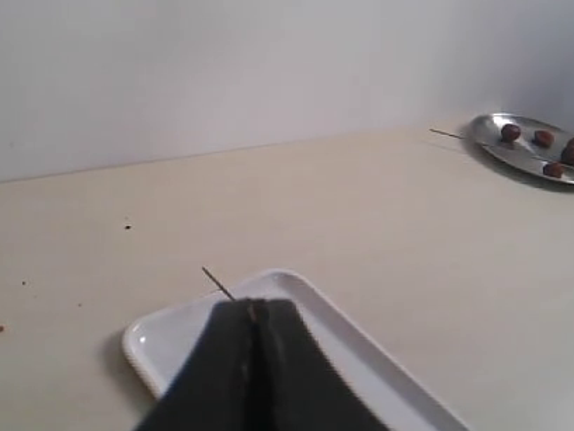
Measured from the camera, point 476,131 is 41.1 inches away.
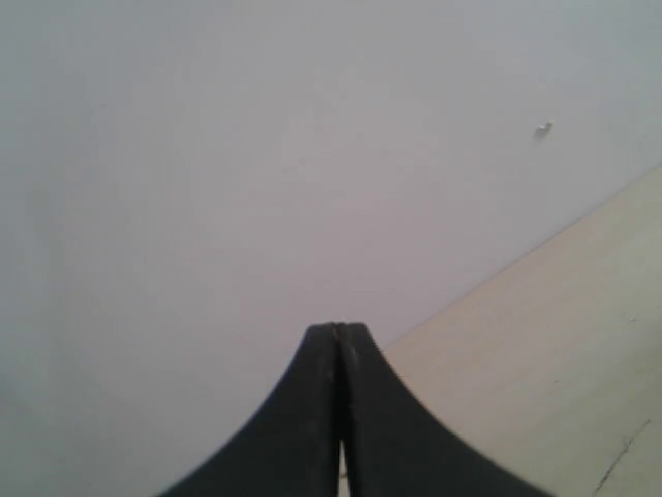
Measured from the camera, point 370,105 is 24.0 inches away.
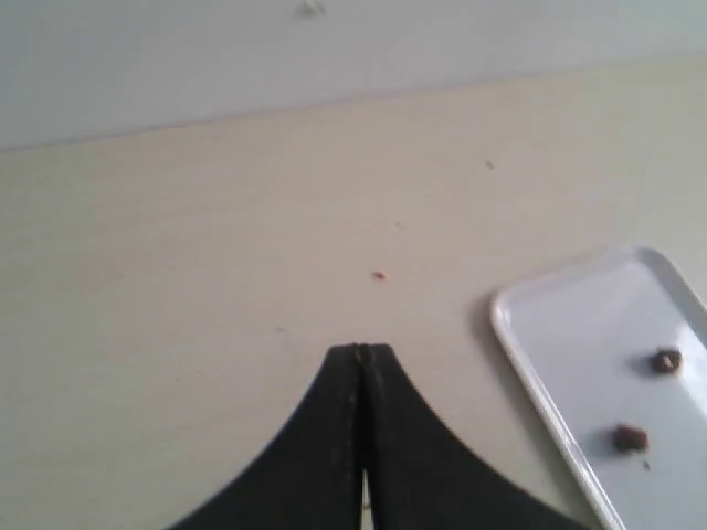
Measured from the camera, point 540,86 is 23.9 inches away.
